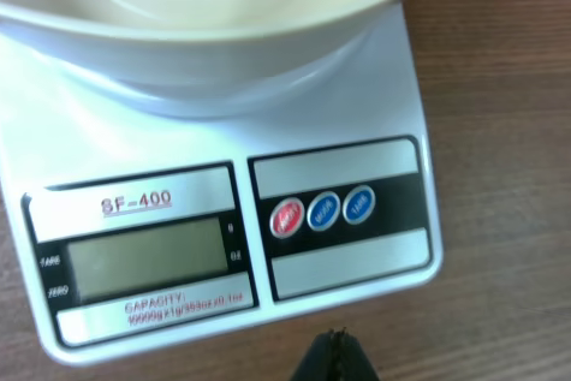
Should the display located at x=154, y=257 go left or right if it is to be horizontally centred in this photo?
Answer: Right
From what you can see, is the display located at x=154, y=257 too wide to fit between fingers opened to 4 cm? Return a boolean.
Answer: False
